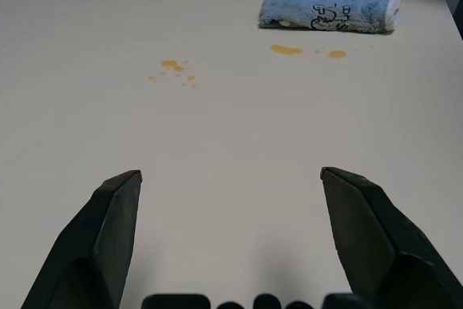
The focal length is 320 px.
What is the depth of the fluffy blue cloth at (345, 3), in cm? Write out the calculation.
Actual size ≈ 16.4 cm
Opposite edges: (263, 3), (398, 3)
Size in pixels = 398 - 263 = 135 px
Distance = focal length · actual size / size in pixels = 320 · 16.4 / 135 = 38.9 cm
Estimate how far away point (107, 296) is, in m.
0.085
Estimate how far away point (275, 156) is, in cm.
23.4
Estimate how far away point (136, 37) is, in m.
0.420
